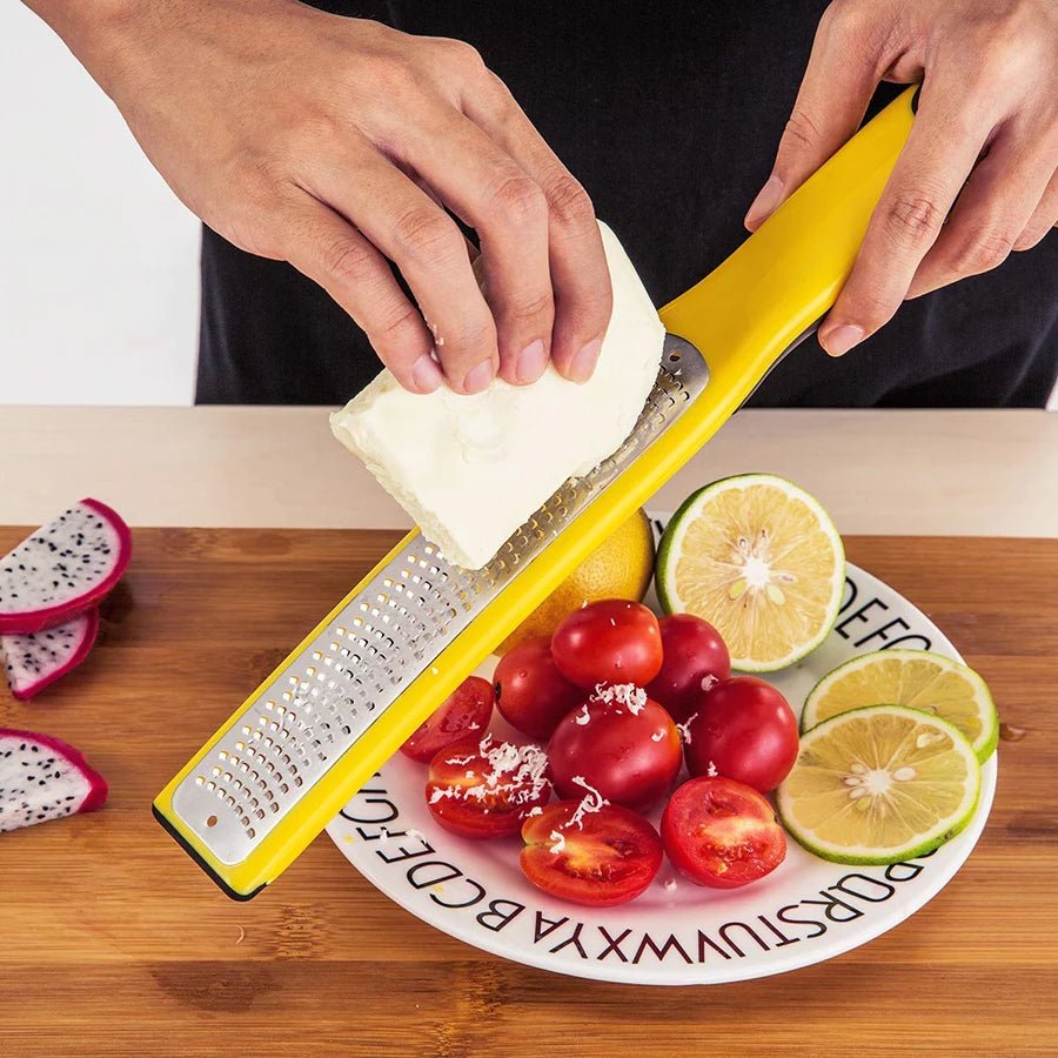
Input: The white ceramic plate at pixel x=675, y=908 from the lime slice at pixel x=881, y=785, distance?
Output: Around 3 inches.
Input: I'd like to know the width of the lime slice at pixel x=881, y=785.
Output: Maybe 2 inches.
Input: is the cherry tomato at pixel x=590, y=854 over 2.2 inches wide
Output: No
